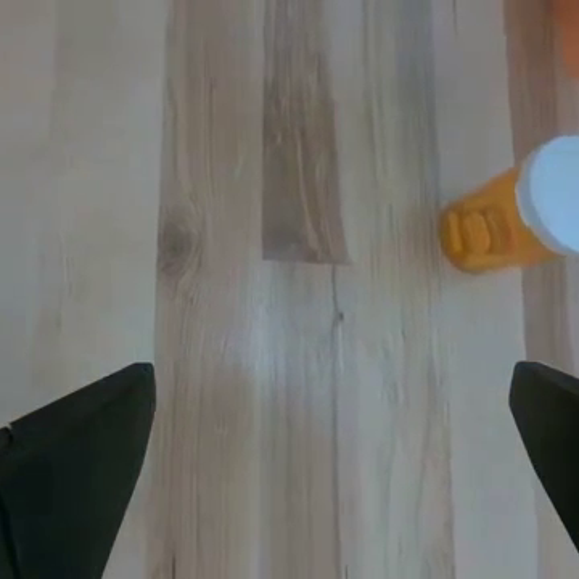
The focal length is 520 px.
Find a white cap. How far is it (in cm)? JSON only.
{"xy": [570, 190], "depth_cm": 18.9}
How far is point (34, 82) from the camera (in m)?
0.209
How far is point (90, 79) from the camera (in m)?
0.216
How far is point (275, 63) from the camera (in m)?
0.239
